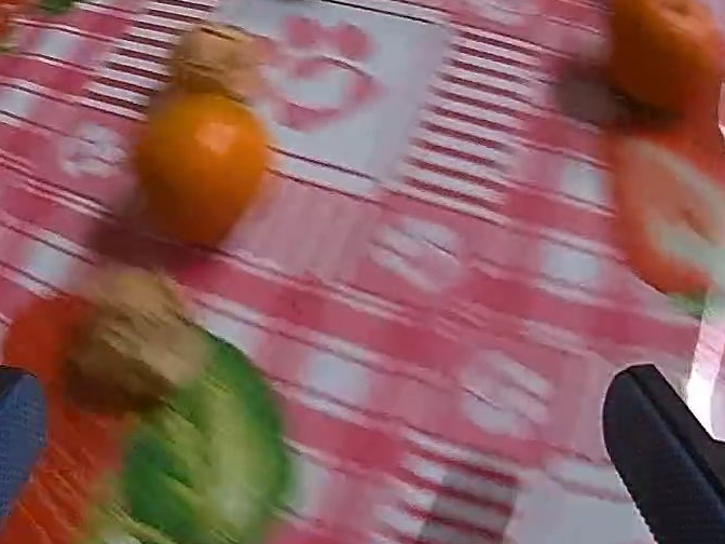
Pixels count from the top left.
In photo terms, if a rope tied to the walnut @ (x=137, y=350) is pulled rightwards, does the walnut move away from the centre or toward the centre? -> toward the centre
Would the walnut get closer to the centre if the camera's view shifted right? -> no
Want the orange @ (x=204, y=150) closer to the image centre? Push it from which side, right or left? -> left
